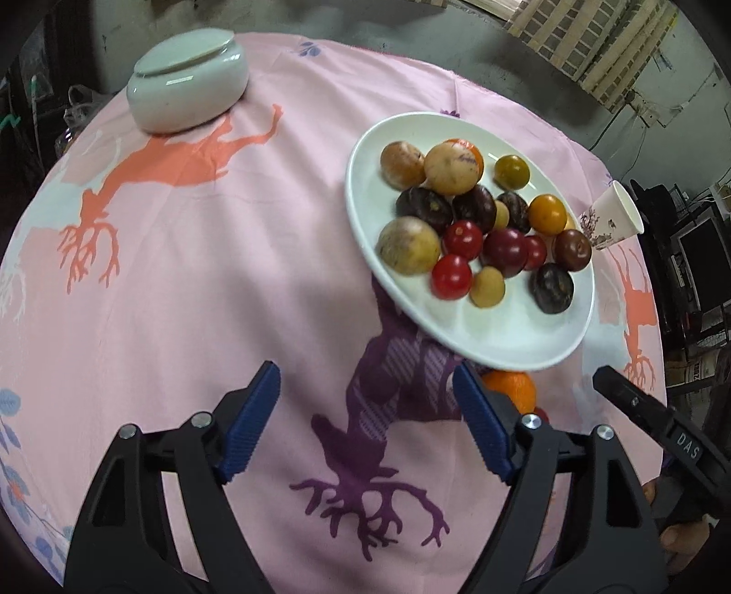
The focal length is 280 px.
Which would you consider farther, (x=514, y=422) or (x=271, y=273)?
(x=271, y=273)

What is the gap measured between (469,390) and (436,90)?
1.249 ft

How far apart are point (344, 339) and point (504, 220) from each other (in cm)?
15.9

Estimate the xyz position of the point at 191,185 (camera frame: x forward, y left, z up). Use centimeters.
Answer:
(18.2, 14.0, 8.4)

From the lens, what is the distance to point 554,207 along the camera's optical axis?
0.195 m

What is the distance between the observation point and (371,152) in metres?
0.207

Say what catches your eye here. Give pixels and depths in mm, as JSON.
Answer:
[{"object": "lidded white bowl", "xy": [190, 92], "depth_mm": 166}]

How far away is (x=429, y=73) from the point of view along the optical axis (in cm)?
32.4

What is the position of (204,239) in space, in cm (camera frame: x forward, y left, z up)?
(17.1, 11.2, 3.6)

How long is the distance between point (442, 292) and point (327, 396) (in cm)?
9.8

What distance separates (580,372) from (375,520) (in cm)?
22.8

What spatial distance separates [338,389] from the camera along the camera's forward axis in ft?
0.524

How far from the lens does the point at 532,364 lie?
0.520 ft

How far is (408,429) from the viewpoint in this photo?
0.159 meters

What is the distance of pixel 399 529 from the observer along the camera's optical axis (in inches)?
5.20

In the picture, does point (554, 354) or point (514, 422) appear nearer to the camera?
point (514, 422)

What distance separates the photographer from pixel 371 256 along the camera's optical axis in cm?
15.9
